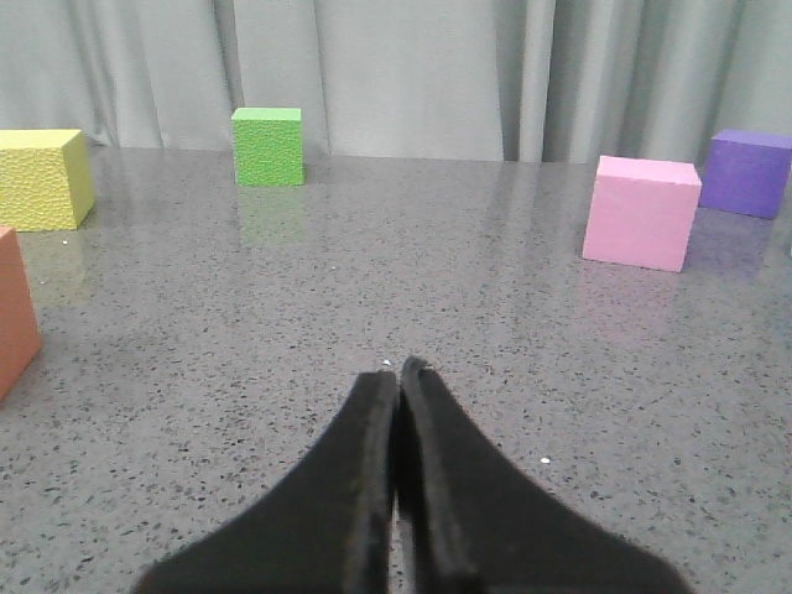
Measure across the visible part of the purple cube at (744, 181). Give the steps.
Physical size ≈ 7.5 cm
Edges: (738, 213), (754, 131)
Apparent size = √((754 - 738)² + (213 - 131)²) = 84 px
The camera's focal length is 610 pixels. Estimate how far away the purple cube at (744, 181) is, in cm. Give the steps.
Depth = focal length × physical size / apparent size = 610 × 7.5 / 84 = 54.5 cm
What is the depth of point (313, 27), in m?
0.626
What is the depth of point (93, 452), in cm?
22.7
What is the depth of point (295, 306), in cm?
33.9
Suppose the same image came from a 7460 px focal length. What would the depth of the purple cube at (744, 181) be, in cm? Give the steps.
Depth = focal length × physical size / apparent size = 7460 × 7.5 / 84 = 666.1 cm
